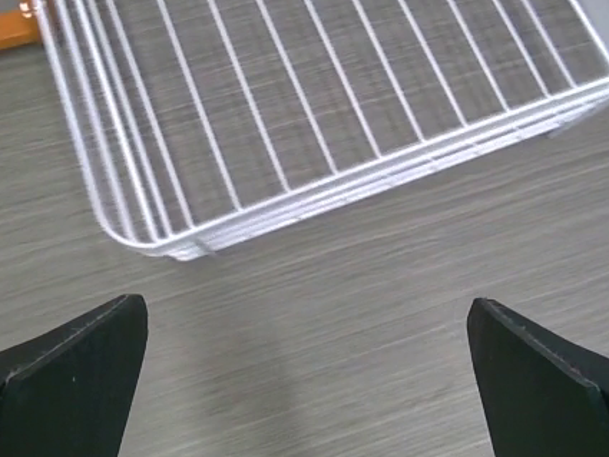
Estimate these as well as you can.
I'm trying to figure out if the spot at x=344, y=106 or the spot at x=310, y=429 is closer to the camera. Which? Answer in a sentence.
The spot at x=310, y=429 sits closer.
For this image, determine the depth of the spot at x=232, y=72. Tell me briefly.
Depth: 14.8 in.
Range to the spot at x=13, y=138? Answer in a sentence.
It's roughly 14.1 in from the lens.
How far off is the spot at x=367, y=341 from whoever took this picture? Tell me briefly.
Depth: 12.8 in.
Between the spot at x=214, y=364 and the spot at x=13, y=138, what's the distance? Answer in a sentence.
That's roughly 7.6 in.
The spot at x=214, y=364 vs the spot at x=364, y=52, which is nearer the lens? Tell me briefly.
The spot at x=214, y=364, it seems.
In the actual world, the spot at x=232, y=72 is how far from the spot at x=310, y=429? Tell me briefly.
About 9.1 in.
